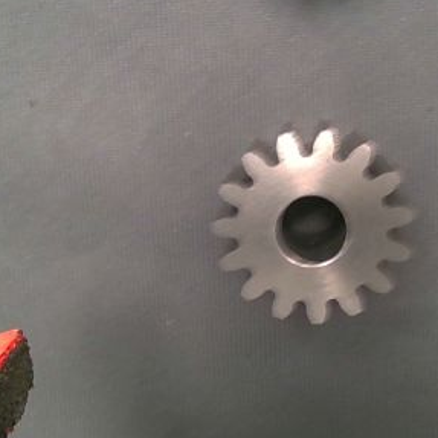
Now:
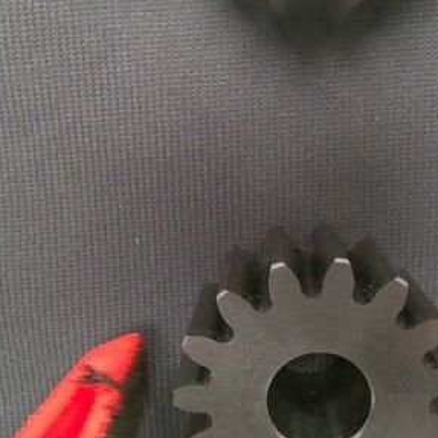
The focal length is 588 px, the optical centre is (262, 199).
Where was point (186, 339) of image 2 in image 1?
[222, 187]
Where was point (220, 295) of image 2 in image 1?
[244, 156]
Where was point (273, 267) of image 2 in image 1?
[280, 138]
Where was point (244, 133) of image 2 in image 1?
[264, 54]
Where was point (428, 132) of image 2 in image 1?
[398, 52]
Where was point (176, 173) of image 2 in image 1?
[215, 83]
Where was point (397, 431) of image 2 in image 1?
[365, 251]
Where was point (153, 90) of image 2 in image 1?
[199, 23]
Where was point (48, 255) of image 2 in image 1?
[123, 144]
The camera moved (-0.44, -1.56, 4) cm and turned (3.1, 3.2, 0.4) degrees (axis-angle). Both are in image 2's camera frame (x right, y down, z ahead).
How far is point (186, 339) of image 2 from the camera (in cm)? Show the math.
In image 1: (222, 187)
Lens distortion: small
With the camera's turn undone = (222, 187) rotated by (-3.1, -3.2, -0.4) degrees = (189, 219)
Parallax in y = 219 - 339 = -120 px
Pixels from centre = 219 - 199 = 20 px
Depth = (focal length × move down - pixels from centre × move ahead) / parallax = (588 × (-1.56) - 20 × 4) / (-120) = (-917.28 - 80) / (-120) = -997.28 / (-120) = 8.3 cm
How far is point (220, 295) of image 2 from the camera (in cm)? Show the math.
In image 1: (244, 156)
Lens distortion: small
With the camera's turn undone = (244, 156) rotated by (-3.1, -3.2, -0.4) degrees = (211, 188)
Parallax in y = 188 - 295 = -107 px
Pixels from centre = 188 - 199 = -11 px
Depth = (focal length × move down - pixels from centre × move ahead) / parallax = (588 × (-1.56) - (-11) × 4) / (-107) = (-917.28 - (-44)) / (-107) = -873.28 / (-107) = 8.2 cm
